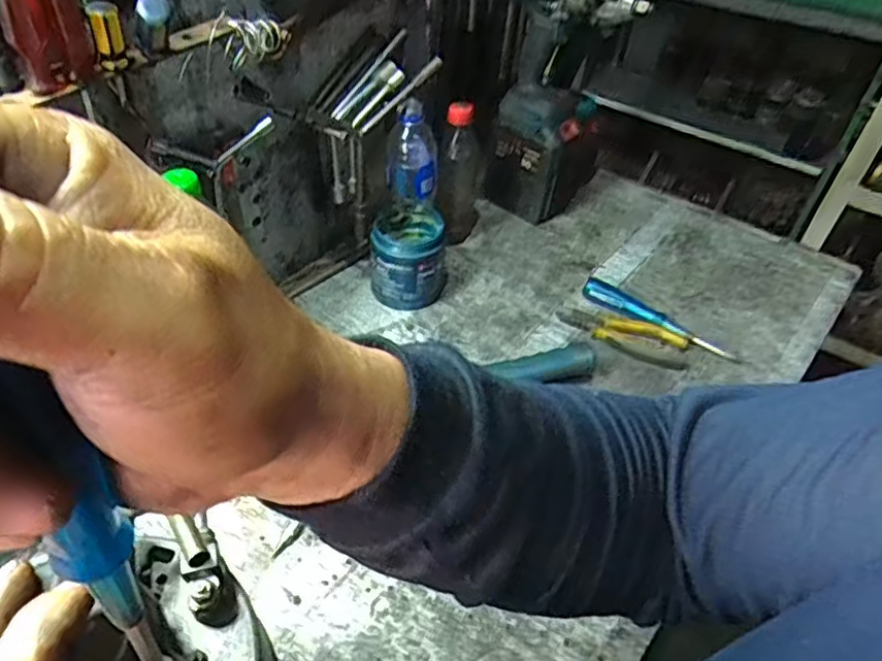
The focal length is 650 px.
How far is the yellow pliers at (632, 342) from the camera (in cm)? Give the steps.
Edge pixels: (556, 312), (685, 355)
Real size across the line of sight ≈ 16.4 cm
Size in pixels = sqrt((685 - 556)^2 + (355 - 312)^2) = 136 px
Distance from the camera = focal length * real size / size in pixels = 650 * 16.4 / 136 = 78.4 cm
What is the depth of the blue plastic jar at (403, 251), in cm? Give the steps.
Edge pixels: (407, 204), (407, 311)
Real size across the line of sight ≈ 13.5 cm
Size in pixels = 311 - 204 = 107 px
Distance from the camera = focal length * real size / size in pixels = 650 * 13.5 / 107 = 82.0 cm
